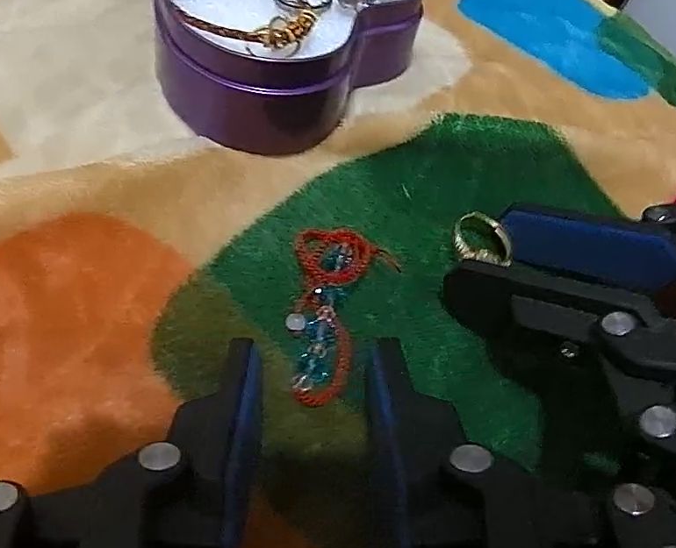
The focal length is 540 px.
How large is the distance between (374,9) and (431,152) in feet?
0.168

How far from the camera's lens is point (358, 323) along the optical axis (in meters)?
0.138

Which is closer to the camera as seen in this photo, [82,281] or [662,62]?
[82,281]

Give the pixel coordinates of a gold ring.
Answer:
[480,239]

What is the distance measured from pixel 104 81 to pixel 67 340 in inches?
3.84

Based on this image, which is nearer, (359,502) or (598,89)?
(359,502)

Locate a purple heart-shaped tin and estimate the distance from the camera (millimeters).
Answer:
(291,95), 144 millimeters

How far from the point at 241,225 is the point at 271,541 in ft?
0.275

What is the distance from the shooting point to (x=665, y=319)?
104 mm

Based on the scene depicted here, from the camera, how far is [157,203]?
143mm

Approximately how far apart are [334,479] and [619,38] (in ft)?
0.895

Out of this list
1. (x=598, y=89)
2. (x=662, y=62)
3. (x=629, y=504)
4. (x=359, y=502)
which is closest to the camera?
(x=629, y=504)

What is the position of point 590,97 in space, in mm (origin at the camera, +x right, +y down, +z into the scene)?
(109, -73, 205)

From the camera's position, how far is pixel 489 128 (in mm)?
168

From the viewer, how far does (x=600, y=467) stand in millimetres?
126

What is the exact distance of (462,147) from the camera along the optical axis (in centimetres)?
16.7

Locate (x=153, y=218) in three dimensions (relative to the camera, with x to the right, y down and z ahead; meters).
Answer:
(-0.050, -0.015, 0.140)

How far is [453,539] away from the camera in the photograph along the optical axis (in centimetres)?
7.0

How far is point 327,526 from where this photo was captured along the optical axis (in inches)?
4.18
